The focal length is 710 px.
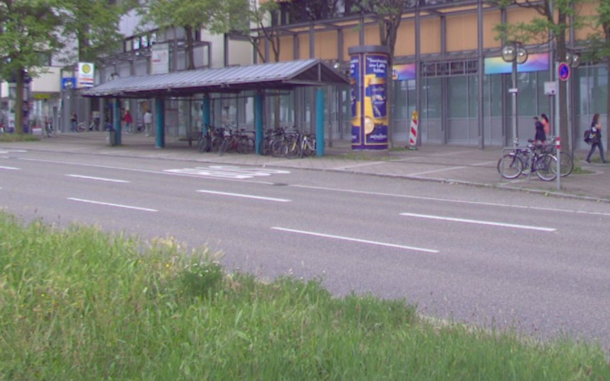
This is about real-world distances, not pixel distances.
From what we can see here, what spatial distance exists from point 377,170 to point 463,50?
1267 centimetres

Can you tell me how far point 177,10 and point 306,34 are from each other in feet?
29.6

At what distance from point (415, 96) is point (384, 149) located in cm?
647

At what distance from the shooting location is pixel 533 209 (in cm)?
1422

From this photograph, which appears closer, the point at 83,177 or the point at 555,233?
the point at 555,233

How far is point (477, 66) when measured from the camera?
35.9 m

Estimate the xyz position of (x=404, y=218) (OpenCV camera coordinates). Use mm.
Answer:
(1762, 492, 12417)

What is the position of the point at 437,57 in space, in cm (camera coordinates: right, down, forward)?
(659, -640, 3421)

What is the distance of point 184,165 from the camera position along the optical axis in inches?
1092

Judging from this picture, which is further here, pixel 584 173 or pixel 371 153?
pixel 371 153

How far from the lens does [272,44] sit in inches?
1655

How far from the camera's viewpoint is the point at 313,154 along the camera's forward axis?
28.0 meters

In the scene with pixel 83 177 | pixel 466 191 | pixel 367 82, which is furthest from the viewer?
pixel 367 82

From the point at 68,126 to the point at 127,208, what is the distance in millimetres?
54010

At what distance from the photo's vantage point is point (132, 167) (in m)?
27.3

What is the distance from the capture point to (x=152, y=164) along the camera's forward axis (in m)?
28.7

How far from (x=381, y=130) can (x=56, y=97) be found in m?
46.4

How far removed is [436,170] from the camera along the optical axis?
22.7m

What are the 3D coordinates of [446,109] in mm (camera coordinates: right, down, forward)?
(6954, -3813, 33971)

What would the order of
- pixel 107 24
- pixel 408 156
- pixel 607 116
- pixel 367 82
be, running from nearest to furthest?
1. pixel 607 116
2. pixel 367 82
3. pixel 408 156
4. pixel 107 24

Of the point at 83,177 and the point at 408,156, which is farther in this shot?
the point at 408,156

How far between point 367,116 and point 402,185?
24.1 ft

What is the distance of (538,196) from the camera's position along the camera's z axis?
1608 centimetres
